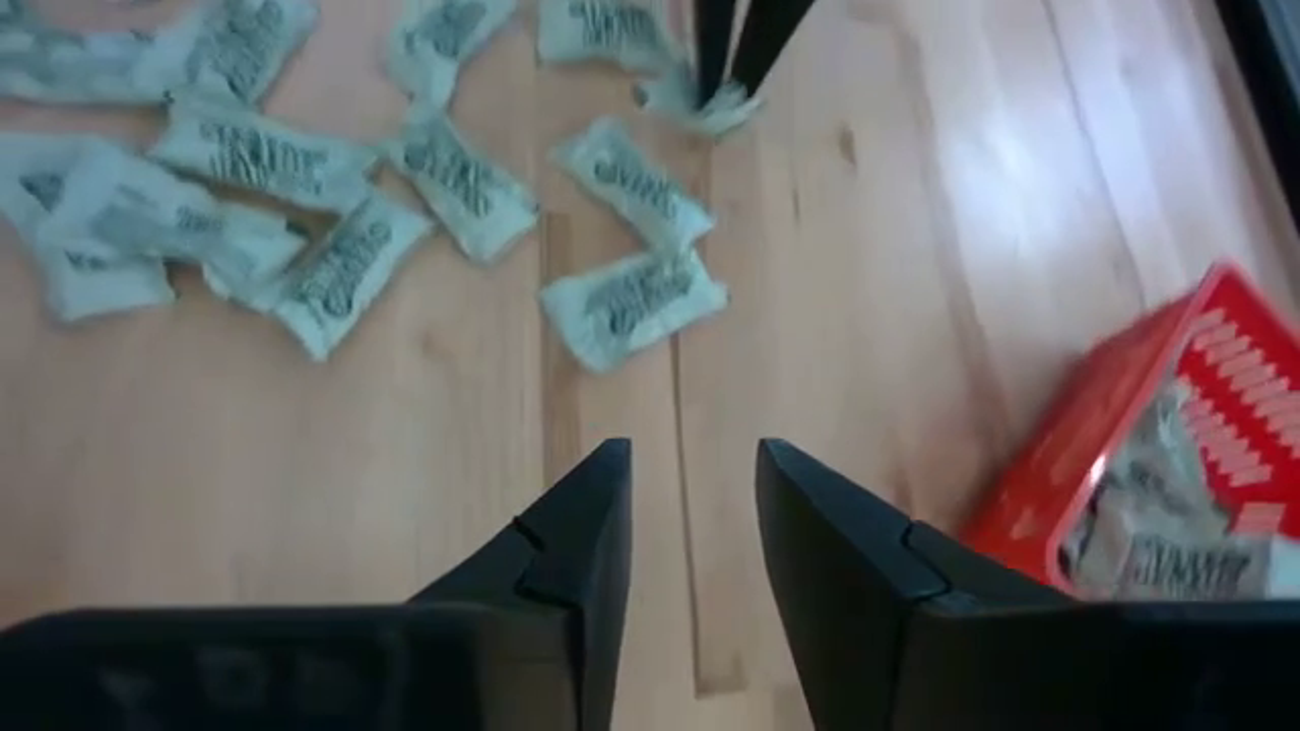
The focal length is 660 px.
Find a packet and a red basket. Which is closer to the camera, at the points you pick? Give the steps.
Packet: pixel (616, 307), depth ≈ 21.7 cm
Red basket: pixel (1215, 336), depth ≈ 24.7 cm
Compare the depths: 21.7 < 24.7
Closer to the camera: packet
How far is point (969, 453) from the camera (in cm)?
24.7
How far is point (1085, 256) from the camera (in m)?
0.296
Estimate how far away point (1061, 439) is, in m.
0.228
